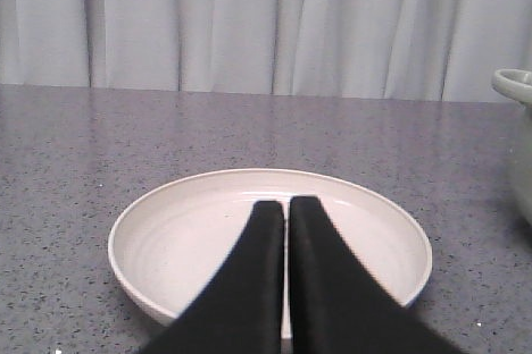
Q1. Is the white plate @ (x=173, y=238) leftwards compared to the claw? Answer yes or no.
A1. yes

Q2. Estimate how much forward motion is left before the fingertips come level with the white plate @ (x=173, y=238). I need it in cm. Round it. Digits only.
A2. 21

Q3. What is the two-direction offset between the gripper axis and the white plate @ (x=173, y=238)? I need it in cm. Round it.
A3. 7 to the left, 15 down

